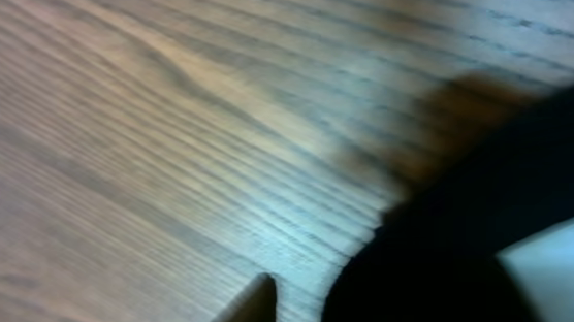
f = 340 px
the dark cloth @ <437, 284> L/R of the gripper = right
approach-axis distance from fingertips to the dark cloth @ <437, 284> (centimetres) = 2.2
